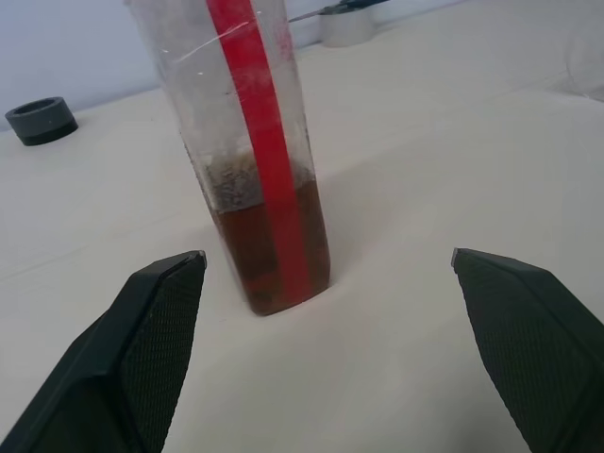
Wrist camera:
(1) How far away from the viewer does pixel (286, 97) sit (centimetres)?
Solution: 12.6 cm
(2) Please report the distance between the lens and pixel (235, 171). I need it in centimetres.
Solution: 13.2 cm
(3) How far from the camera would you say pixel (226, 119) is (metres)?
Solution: 0.122 m
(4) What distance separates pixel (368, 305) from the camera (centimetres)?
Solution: 16.3 cm
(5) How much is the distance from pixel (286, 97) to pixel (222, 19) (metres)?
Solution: 0.031 m
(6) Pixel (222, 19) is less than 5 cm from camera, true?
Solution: no
